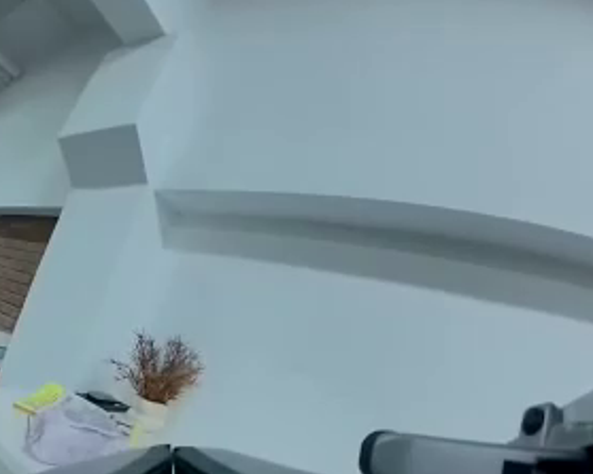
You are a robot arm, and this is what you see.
The image puts the surface at <75, 241> at a depth of 94.8 cm.
The distance from the camera to the surface at <279, 434> is 76.3 cm.
The camera is separated from the surface at <190, 75> by 118.5 cm.
